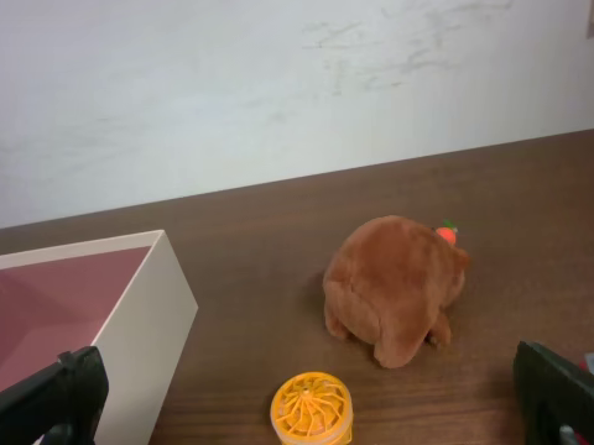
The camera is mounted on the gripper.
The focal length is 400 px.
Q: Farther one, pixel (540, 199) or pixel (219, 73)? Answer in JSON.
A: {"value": "pixel (219, 73)"}
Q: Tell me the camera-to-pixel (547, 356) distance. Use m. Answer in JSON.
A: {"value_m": 0.083}
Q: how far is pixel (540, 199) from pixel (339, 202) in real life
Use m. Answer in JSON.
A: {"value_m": 0.236}
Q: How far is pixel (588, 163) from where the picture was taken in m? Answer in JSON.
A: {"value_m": 0.494}
